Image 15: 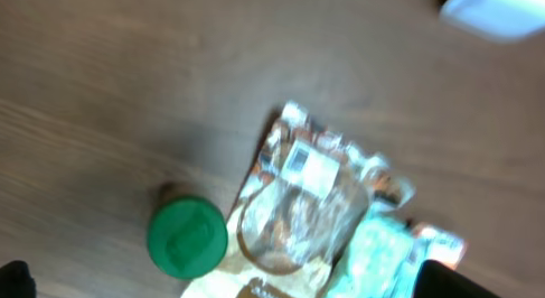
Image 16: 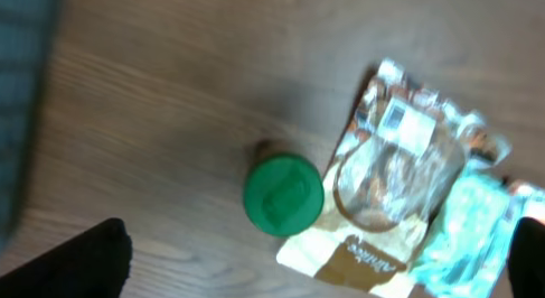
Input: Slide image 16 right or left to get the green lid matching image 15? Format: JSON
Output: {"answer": "left"}
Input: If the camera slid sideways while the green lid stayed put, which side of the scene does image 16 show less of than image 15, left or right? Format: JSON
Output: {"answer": "right"}
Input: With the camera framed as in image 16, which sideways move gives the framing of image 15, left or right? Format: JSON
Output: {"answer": "right"}
